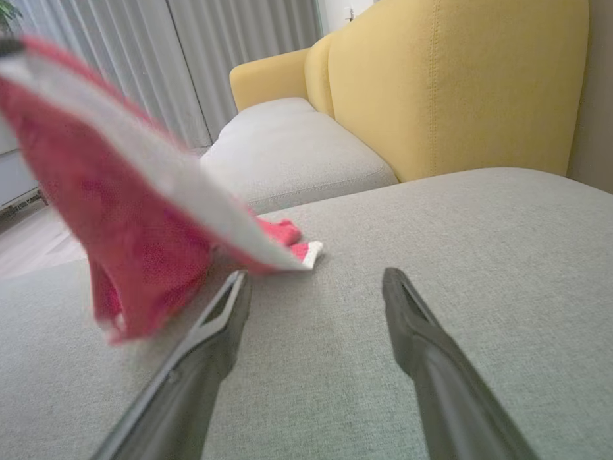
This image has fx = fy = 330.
### Find the distance between the yellow padded backrest @ 450,76 and the camera.
Approximately 55.9 centimetres.

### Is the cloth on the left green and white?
No, the cloth on the left is red and white.

### How far does the camera sit from the point at 51,360?
Approximately 26.8 centimetres.

### Depth order question: does the point at 112,135 come after the point at 174,283 going away from the camera?
No.

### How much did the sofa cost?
Can't tell from the photo.

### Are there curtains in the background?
Yes, there are grey curtains in the background.

### From where this photo was taken, how far away is the point at 560,192?
Approximately 37.8 centimetres.

